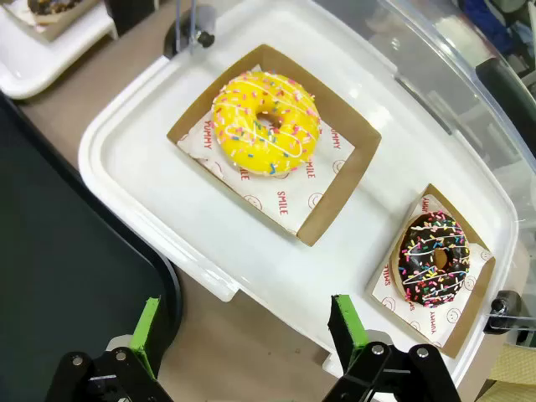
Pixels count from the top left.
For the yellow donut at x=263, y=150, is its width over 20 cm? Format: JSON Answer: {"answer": false}
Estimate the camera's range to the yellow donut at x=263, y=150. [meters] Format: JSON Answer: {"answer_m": 0.23}
